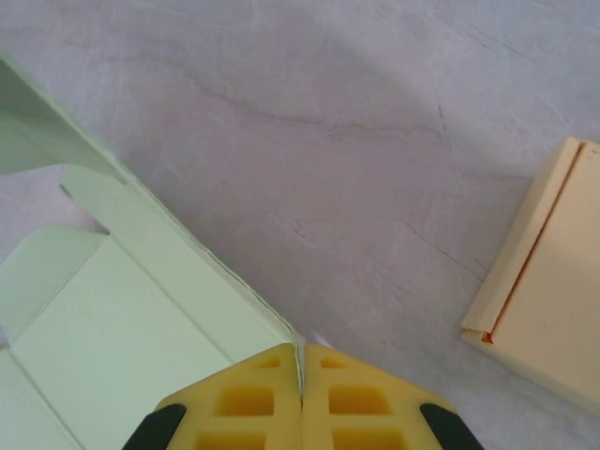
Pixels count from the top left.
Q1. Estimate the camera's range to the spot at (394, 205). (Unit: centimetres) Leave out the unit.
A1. 22.0

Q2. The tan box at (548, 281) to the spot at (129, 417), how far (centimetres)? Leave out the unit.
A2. 23.5

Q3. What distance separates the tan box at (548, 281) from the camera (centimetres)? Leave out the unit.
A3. 15.3

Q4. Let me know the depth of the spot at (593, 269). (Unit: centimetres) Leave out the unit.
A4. 15.0

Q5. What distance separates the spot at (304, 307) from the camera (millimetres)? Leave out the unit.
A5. 219

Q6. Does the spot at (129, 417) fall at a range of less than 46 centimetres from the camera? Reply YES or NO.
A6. YES

